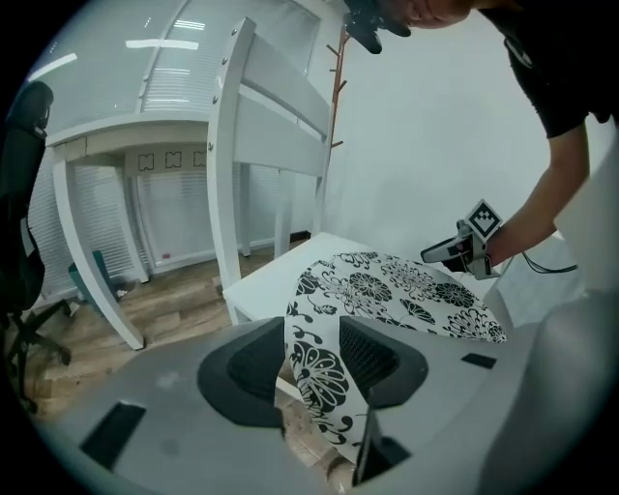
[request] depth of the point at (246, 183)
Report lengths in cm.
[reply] 83.3
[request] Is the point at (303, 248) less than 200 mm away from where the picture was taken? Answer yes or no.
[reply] No.
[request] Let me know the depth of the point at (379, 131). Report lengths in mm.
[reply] 784
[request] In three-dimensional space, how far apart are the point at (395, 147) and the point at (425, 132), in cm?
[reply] 21.1
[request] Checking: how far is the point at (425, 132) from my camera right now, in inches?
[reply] 23.6
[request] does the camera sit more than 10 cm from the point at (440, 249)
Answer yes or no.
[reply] Yes.
